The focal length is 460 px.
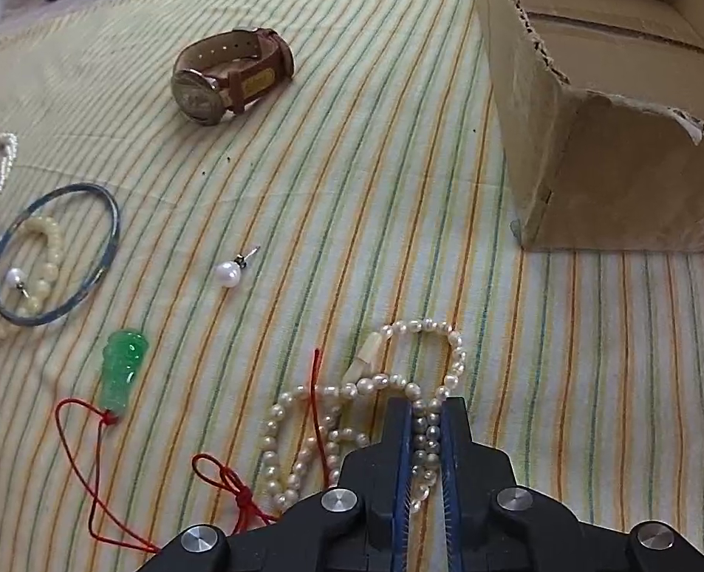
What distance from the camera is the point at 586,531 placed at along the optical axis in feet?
0.21

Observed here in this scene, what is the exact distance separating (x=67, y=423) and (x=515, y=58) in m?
0.18

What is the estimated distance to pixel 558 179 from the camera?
10.9 centimetres

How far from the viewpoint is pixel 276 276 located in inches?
5.73

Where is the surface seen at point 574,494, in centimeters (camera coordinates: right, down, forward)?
(5.7, 5.6, 10.1)

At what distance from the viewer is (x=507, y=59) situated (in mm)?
131

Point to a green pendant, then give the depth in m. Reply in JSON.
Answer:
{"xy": [122, 361], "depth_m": 0.137}

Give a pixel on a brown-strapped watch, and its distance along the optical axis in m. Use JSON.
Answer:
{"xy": [232, 73], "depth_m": 0.178}

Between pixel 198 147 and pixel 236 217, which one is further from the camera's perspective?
pixel 198 147

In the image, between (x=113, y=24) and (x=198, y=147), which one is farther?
(x=113, y=24)

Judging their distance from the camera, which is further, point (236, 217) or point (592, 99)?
point (236, 217)

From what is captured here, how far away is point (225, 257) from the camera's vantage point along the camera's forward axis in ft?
0.50

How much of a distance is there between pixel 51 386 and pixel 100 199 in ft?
0.27

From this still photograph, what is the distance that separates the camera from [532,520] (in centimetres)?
6.6

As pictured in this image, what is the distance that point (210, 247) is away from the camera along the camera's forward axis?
0.15 meters

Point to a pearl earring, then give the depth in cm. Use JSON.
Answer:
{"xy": [228, 273], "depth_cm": 14.3}

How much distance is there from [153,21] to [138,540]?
0.32m

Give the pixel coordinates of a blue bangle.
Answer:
(55, 254)

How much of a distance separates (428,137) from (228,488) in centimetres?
14.1

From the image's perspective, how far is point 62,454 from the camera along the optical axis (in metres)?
0.12

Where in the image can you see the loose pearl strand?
(414, 329)

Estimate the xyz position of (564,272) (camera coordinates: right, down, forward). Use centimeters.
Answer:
(6.8, -0.5, 13.5)

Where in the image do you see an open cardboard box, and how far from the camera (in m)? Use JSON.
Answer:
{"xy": [679, 188], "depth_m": 0.097}
